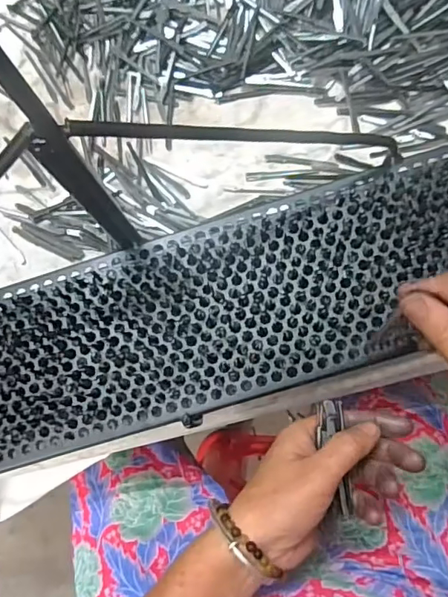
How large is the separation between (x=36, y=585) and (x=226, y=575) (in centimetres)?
92.6

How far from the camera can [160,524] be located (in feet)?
1.561

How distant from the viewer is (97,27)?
0.528 meters

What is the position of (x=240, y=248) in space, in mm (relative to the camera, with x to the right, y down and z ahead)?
(12, -37, 396)

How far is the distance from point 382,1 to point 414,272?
0.267 meters

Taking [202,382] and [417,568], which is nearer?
[202,382]

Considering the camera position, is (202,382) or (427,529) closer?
(202,382)

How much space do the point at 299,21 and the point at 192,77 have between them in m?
0.113

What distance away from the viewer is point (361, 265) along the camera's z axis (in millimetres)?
388

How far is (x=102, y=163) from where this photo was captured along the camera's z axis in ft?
1.622

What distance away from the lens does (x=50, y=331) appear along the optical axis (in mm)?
395

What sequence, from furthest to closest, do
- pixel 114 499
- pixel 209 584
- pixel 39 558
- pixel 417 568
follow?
1. pixel 39 558
2. pixel 114 499
3. pixel 417 568
4. pixel 209 584

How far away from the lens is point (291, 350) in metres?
0.378

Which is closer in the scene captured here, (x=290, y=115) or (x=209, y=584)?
(x=209, y=584)

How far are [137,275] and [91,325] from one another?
0.053 metres

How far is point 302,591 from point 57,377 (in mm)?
238

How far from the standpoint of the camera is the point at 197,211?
0.481 m

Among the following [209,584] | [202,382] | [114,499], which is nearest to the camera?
[209,584]

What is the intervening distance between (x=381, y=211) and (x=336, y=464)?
0.632ft

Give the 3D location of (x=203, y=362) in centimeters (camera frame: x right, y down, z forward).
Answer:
(-1.6, 5.0, 38.3)

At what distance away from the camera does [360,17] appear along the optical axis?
0.486 meters

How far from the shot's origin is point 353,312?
381 mm

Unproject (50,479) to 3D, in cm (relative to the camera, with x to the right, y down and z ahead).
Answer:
(-18.2, 19.1, 51.9)
